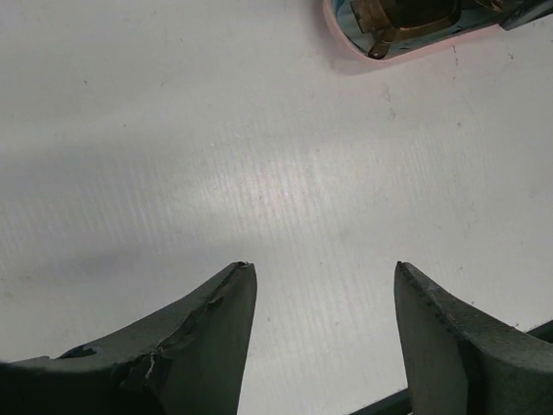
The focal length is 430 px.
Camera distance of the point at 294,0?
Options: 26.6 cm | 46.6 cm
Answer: 26.6 cm
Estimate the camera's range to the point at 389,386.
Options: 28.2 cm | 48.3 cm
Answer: 28.2 cm
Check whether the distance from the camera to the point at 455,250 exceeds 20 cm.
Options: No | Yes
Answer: Yes
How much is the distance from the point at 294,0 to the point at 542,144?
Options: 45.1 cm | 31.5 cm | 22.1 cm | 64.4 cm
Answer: 22.1 cm
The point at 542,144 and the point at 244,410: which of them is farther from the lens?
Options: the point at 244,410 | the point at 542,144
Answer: the point at 542,144
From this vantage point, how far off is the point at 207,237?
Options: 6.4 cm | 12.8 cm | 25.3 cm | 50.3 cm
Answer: 25.3 cm
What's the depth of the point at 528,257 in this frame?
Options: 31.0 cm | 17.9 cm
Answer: 31.0 cm
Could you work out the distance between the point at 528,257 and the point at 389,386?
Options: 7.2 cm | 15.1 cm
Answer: 15.1 cm
